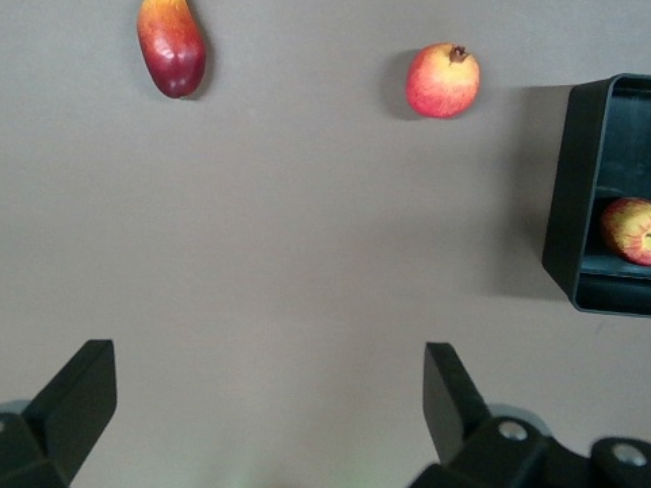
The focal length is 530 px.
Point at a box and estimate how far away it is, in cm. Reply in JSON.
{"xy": [639, 133], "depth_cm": 60.0}
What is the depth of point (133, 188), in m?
0.640
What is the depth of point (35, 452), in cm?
9.4
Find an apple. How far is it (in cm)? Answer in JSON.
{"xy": [443, 79], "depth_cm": 53.2}
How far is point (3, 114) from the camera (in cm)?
63.2
